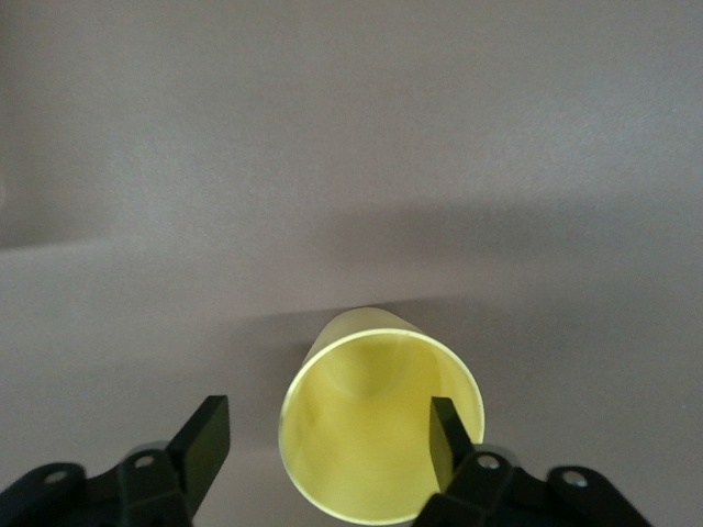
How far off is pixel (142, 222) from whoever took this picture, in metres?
Around 0.220 metres.

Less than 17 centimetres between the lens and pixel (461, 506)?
Yes

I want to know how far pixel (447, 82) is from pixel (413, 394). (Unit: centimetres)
About 16.1 centimetres.

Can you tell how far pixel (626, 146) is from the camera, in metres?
0.226 metres from the camera.

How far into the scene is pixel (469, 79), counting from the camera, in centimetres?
It's about 21.8 centimetres away.

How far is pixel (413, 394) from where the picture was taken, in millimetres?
The camera is 218 millimetres from pixel (413, 394).

